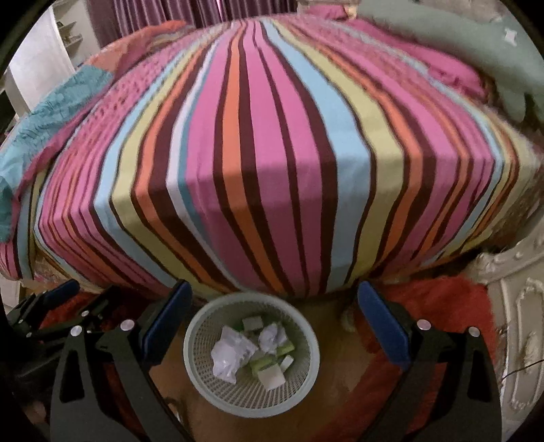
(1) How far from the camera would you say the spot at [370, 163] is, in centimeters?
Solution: 15.5 cm
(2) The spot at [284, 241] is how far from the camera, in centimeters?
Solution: 19.2 cm
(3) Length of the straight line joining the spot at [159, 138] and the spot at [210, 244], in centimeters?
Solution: 13.5 cm
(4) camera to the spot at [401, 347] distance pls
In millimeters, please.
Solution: 62 mm
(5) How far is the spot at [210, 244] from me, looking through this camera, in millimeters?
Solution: 190 mm
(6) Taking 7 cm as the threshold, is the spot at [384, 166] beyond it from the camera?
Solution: Yes
